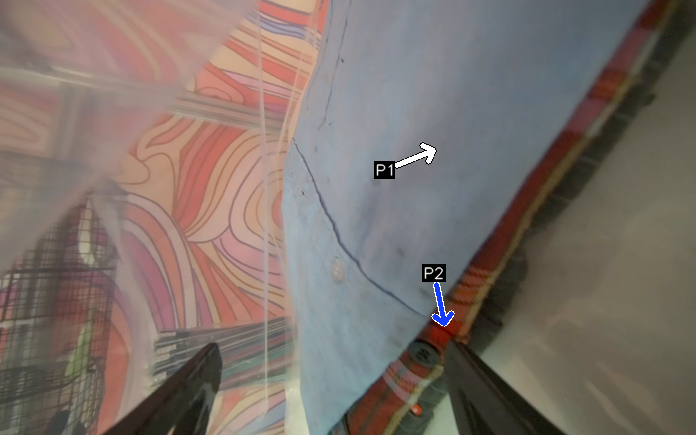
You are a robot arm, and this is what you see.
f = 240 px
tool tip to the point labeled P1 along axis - 1.0 inches
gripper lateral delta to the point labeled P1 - right 1.3 inches
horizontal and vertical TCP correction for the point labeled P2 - right 1.6 inches, up 0.4 inches
